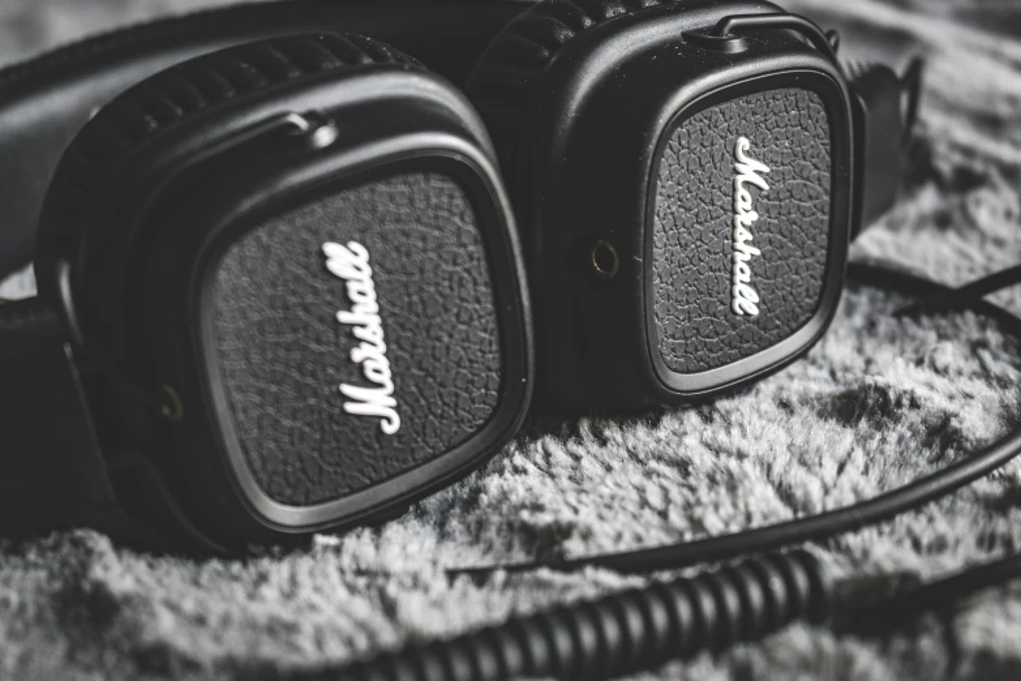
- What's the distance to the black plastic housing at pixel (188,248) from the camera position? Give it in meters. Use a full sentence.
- In this image, the depth of the black plastic housing at pixel (188,248) is roughly 0.218 m.
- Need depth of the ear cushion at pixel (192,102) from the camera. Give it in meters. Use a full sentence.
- The ear cushion at pixel (192,102) lies at roughly 0.229 m from the camera.
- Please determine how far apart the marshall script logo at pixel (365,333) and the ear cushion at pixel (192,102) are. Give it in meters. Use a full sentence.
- The distance from the marshall script logo at pixel (365,333) to the ear cushion at pixel (192,102) is 0.040 m.
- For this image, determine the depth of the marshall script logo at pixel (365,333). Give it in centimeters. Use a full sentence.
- The marshall script logo at pixel (365,333) is at a depth of 23.6 cm.
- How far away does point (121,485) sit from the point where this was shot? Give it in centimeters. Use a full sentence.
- The camera is separated from point (121,485) by 23.9 cm.
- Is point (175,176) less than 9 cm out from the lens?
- no
